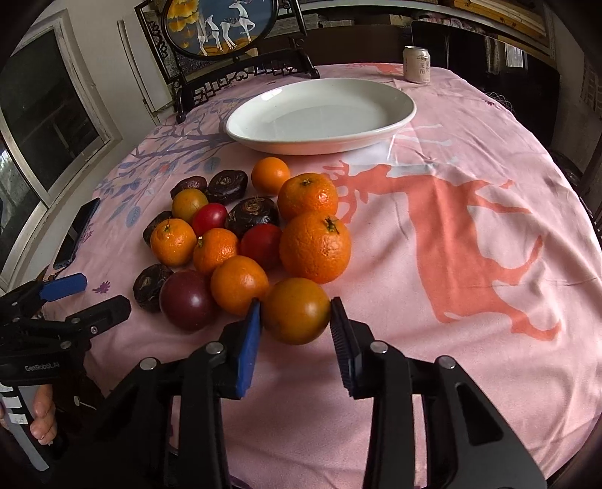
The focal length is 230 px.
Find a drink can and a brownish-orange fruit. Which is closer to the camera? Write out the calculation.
Drink can: at (417, 63), depth ≈ 33.6 cm
Brownish-orange fruit: at (295, 316), depth ≈ 10.3 cm
Comparison: 10.3 < 33.6
Closer: brownish-orange fruit
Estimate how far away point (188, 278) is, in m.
0.133
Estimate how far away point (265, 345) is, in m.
0.129
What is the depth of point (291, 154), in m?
0.225
